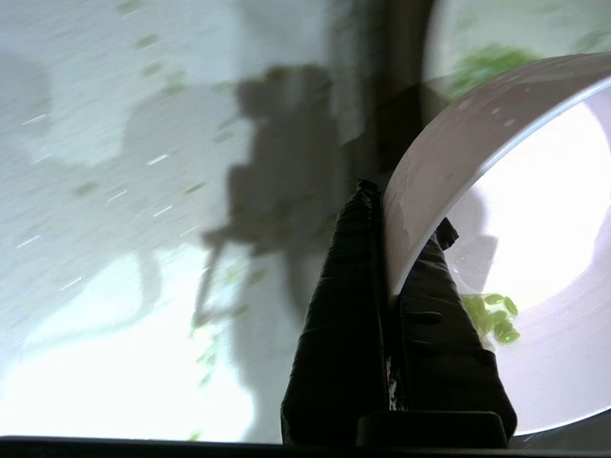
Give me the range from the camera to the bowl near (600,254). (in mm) about 158 mm
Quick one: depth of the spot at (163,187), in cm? about 34.8 cm
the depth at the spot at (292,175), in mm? about 361 mm
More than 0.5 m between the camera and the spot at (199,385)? no
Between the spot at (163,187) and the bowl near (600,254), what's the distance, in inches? about 11.9 in
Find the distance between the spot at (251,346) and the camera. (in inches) about 13.6 in
